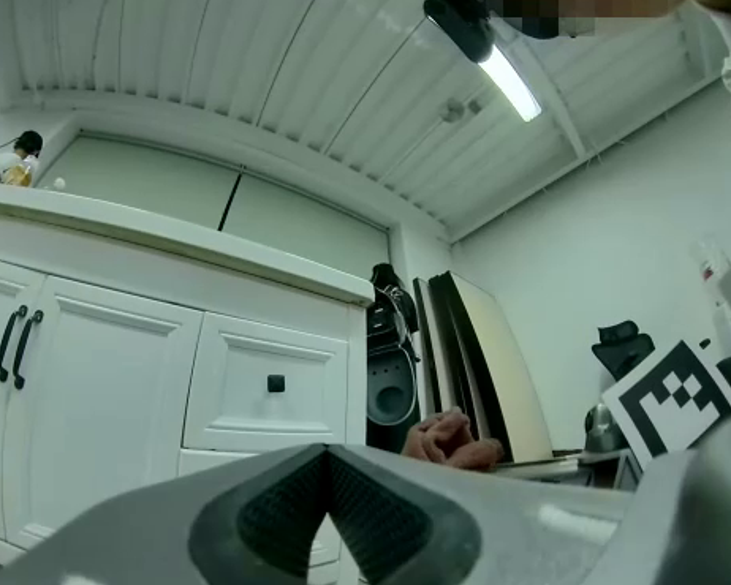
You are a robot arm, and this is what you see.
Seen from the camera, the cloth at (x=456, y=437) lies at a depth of 0.151 metres.
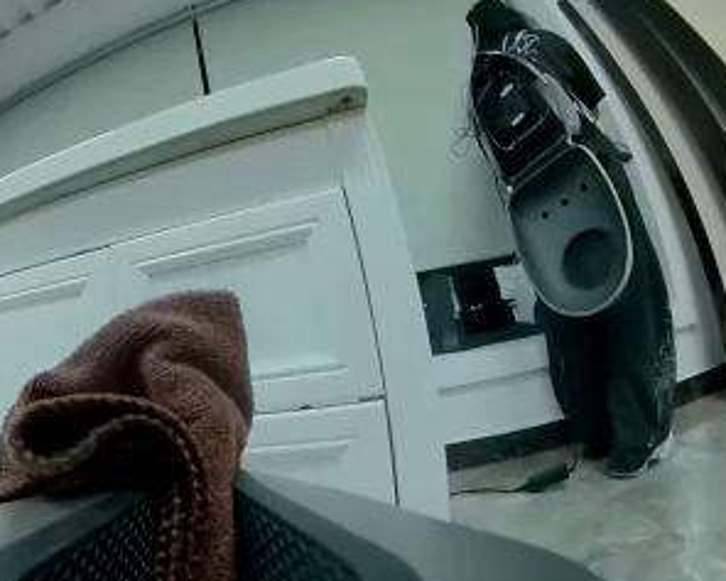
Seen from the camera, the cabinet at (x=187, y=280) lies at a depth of 0.380 metres.
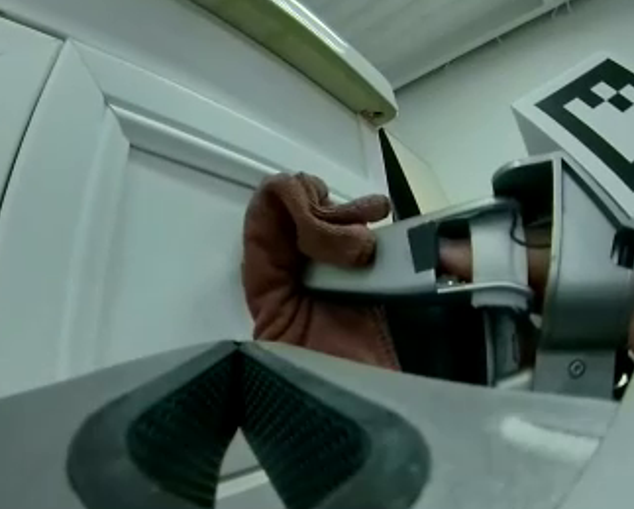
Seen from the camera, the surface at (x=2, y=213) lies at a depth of 0.074 metres.
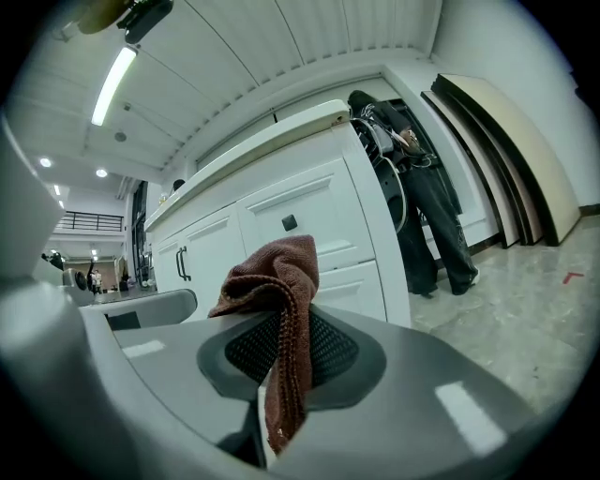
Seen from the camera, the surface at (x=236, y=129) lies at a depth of 1.860 metres.
